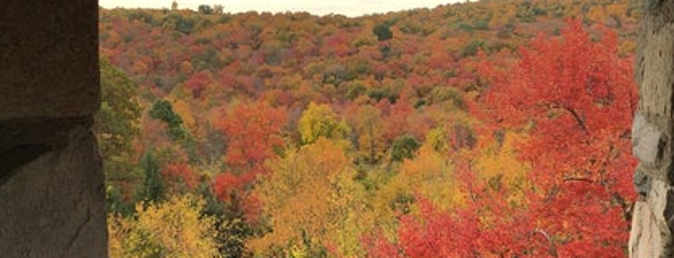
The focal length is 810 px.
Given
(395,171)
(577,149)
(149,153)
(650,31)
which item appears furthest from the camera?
(395,171)

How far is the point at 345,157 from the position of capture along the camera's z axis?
2087 cm

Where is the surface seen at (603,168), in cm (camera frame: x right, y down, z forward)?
(211, 31, 651)

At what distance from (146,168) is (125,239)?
2.72 m

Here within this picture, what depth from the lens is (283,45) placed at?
2730cm

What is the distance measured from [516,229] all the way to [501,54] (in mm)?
13155

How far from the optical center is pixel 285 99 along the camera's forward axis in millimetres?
24480

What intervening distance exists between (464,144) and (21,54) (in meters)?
16.2

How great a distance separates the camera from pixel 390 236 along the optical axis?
511 inches

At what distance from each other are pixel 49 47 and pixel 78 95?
0.32ft

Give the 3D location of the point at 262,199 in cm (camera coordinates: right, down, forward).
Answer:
(-162, 153, 1768)

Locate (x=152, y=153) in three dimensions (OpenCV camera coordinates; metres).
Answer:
(-3.56, 0.48, 15.60)

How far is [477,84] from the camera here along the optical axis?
19626 mm

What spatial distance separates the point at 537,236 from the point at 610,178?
3.21ft

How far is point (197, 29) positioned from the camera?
1094 inches

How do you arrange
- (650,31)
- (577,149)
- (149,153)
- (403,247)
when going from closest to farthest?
(650,31)
(577,149)
(403,247)
(149,153)

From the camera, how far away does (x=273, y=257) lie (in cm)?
1597

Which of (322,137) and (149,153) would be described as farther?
(322,137)

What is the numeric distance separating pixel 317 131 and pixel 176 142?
14.8 feet

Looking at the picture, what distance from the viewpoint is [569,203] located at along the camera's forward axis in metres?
6.64

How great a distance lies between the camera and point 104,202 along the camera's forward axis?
1.44 m

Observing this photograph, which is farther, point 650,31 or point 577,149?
point 577,149

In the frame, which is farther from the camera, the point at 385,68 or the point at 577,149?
the point at 385,68
